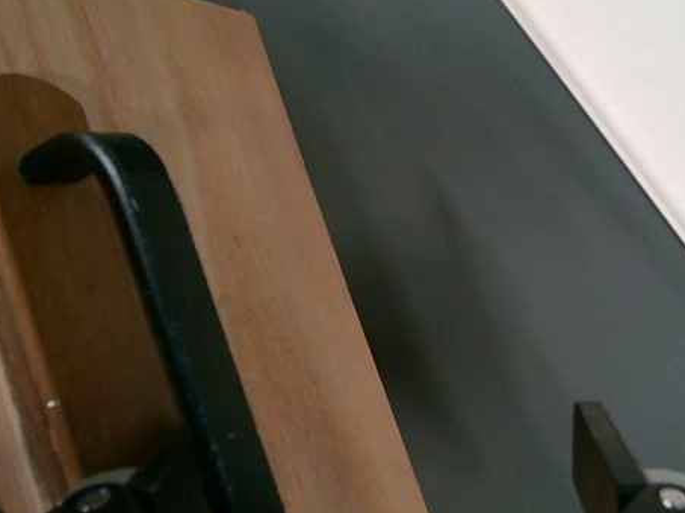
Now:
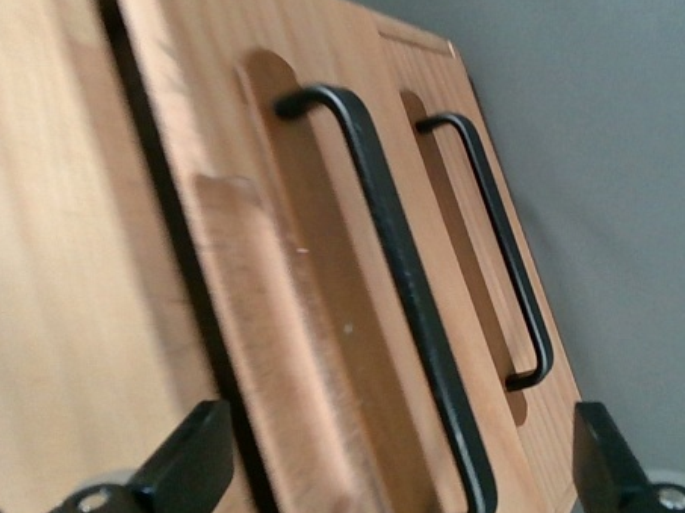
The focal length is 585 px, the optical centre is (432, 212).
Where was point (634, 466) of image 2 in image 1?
on the gripper
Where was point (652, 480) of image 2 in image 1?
on the gripper
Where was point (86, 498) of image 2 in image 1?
on the gripper
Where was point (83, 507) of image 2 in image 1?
on the gripper
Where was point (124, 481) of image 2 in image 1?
on the gripper
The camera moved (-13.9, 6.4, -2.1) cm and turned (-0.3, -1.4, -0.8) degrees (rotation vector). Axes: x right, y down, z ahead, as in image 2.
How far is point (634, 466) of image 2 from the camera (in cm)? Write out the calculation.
In image 1: it moves with the camera, so can't triangulate
Depth by eye ≈ 10.8 cm
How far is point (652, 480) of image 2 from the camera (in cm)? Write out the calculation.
In image 1: it moves with the camera, so can't triangulate
Depth by eye ≈ 10.4 cm
